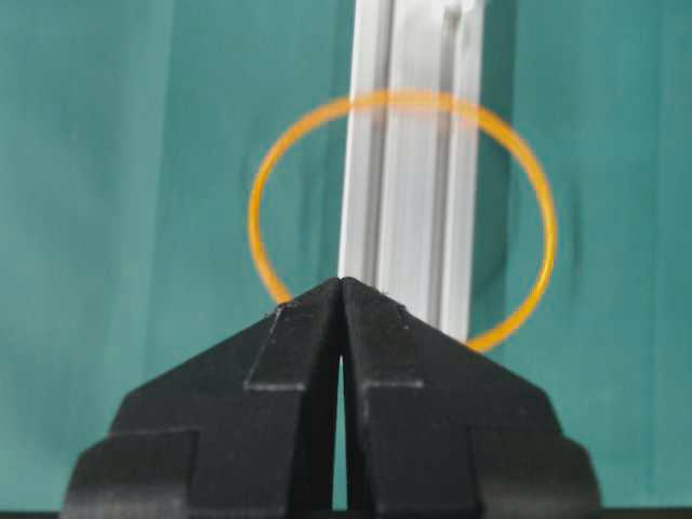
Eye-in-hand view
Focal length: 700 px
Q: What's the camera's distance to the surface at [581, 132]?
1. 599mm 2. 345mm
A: 2
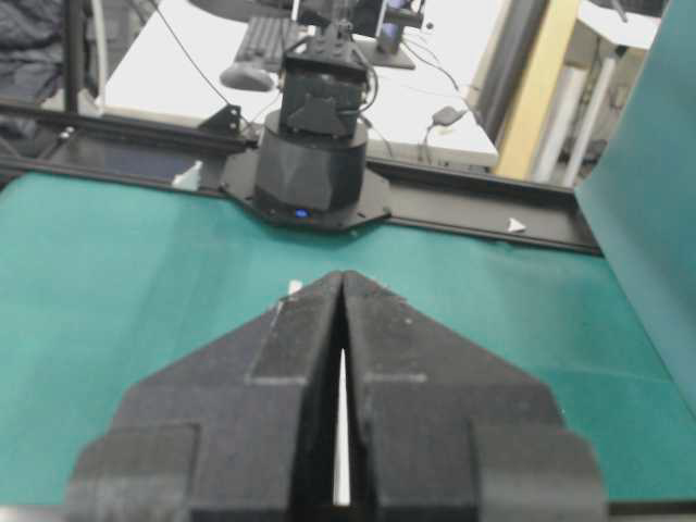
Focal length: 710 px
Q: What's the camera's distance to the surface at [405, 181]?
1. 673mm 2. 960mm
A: 2
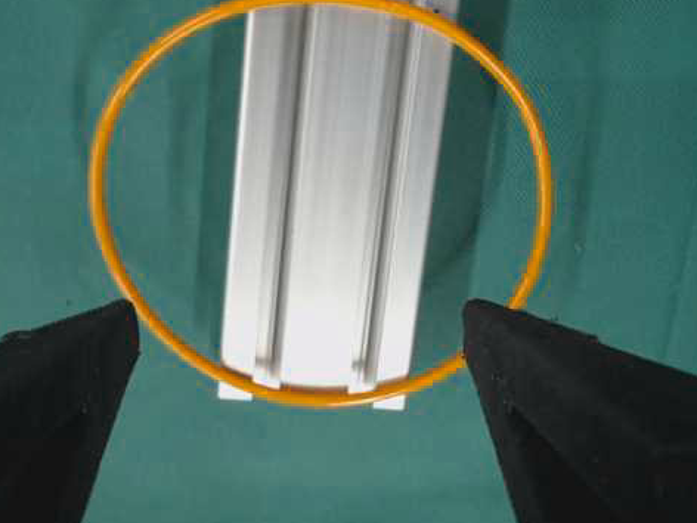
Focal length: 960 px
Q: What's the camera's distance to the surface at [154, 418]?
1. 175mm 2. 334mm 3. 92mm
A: 2
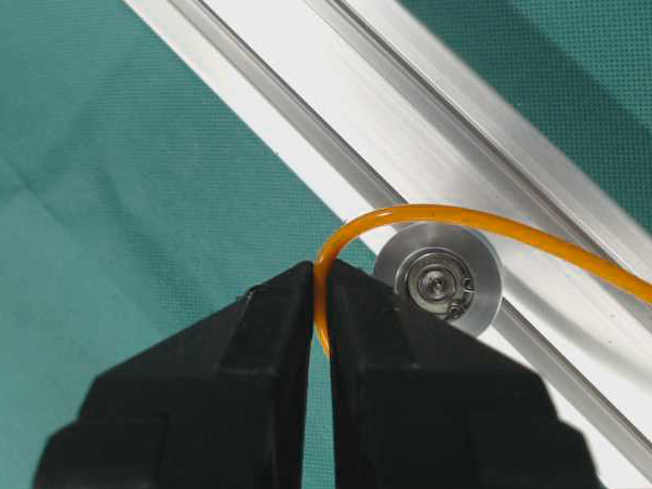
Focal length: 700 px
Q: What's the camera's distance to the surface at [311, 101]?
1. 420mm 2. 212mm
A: 2
